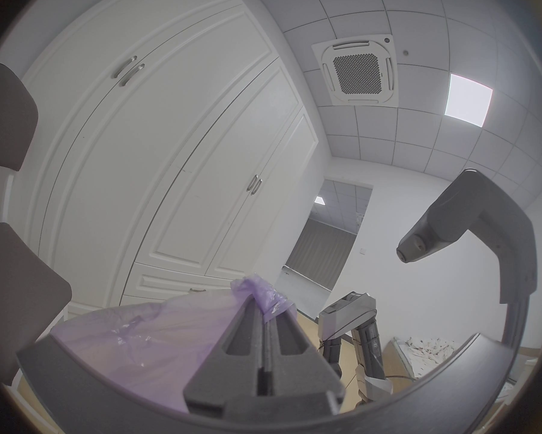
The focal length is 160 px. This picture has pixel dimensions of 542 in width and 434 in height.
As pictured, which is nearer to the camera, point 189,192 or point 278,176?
point 189,192

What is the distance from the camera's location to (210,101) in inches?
21.33

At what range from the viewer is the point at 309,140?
119.4 centimetres

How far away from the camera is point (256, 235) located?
3.485 ft

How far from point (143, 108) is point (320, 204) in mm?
5593

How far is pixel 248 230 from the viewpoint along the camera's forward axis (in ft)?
3.233

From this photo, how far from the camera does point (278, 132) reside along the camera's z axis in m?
0.903

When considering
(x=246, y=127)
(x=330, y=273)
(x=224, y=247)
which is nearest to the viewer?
(x=246, y=127)

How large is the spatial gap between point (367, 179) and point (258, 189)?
240.1 cm

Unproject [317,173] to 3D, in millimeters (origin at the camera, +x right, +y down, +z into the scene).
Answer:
(836, -775, 2693)

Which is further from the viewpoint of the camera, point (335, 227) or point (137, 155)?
point (335, 227)

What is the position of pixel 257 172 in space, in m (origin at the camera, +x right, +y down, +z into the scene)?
(-0.078, -0.259, 0.891)

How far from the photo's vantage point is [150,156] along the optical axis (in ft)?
1.486

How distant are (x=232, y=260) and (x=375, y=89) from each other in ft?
7.606

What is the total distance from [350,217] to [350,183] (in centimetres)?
280.0

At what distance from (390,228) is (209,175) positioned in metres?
2.532

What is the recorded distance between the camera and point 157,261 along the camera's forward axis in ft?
1.917

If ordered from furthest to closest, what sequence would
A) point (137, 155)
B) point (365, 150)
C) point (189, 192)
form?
point (365, 150)
point (189, 192)
point (137, 155)

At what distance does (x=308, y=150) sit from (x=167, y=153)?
1059mm

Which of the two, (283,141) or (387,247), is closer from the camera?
(283,141)

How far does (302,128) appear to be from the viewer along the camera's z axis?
1071 millimetres

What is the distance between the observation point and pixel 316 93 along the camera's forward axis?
182.3 cm

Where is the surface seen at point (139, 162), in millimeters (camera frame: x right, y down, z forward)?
(-468, -194, 430)
